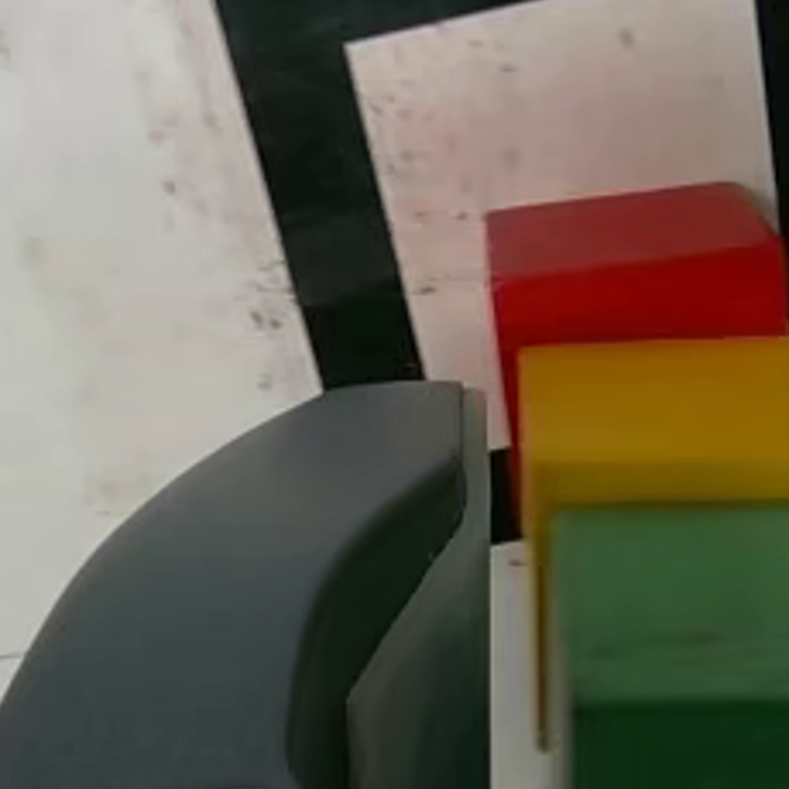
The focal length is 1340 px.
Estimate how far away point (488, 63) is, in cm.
20.5
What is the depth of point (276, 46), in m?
0.20
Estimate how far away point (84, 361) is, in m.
0.23
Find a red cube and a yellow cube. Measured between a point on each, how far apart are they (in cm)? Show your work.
Red cube: pixel (650, 265), depth ≈ 18.1 cm
Yellow cube: pixel (622, 396), depth ≈ 16.5 cm
Offset across the image ≈ 2.1 cm
Depth offset = 18.1 - 16.5 = 1.6 cm
Distance = √(offset across the image² + depth offset²) = √(2.1² + 1.6²) = 2.6 cm
